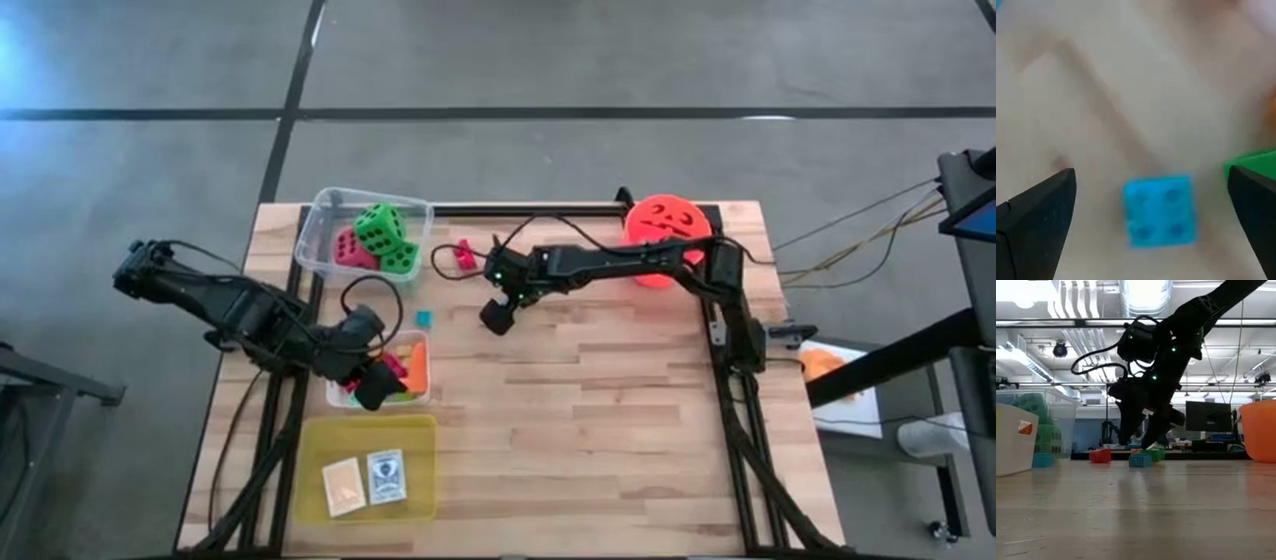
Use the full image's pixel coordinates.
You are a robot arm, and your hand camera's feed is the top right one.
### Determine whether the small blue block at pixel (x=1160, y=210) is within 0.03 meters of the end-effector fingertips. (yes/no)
yes

